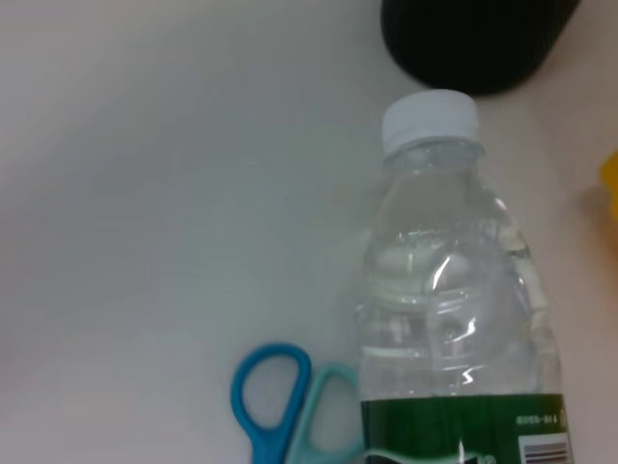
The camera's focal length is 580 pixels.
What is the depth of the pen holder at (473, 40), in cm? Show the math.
Actual span ≈ 6.8 cm
Edges: (387, 48), (550, 48)
Span in pixels = 550 - 387 = 163 px
Depth = focal length * actual span / span in pixels = 580 * 6.8 / 163 = 24.2 cm
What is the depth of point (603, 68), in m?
0.27
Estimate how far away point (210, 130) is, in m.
0.26
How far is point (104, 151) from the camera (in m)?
0.25
